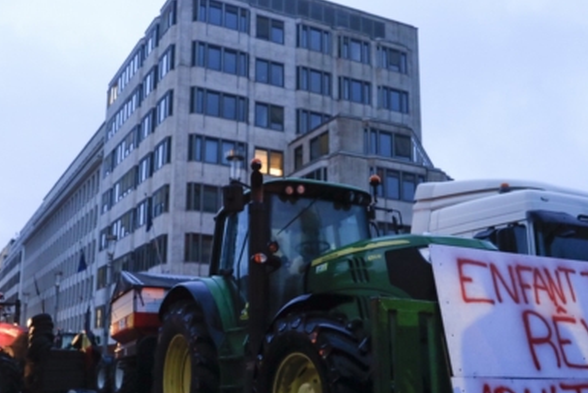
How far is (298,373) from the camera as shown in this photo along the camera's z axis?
225 inches

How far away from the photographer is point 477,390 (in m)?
4.39

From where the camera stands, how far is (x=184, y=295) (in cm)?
842

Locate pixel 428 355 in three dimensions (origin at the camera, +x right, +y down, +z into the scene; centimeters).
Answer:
(84, 100, 453)

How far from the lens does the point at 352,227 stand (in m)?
7.55

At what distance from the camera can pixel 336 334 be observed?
17.0ft

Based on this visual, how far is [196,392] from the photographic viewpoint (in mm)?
7232

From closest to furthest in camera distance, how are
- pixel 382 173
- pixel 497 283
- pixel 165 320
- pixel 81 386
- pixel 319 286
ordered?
1. pixel 497 283
2. pixel 319 286
3. pixel 165 320
4. pixel 81 386
5. pixel 382 173

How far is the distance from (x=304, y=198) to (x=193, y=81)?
42044 mm

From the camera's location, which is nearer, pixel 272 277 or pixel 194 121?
pixel 272 277

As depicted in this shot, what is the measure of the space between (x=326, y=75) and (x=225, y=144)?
400 inches

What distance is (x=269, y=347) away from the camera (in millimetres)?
5771

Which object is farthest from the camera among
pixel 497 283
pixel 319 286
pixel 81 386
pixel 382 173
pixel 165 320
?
pixel 382 173

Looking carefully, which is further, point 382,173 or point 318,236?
point 382,173

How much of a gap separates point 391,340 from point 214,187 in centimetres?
4304

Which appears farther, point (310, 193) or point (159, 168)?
point (159, 168)

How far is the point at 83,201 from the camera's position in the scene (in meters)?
71.8

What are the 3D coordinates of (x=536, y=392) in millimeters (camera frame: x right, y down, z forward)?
(1525, 1232, 4574)

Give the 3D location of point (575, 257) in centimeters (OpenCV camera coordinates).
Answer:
(383, 84, 1007)

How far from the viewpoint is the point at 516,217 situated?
10356 mm

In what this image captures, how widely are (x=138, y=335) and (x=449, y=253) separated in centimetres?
1277

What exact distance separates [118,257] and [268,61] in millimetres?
18868

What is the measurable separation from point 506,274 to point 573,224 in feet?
19.0
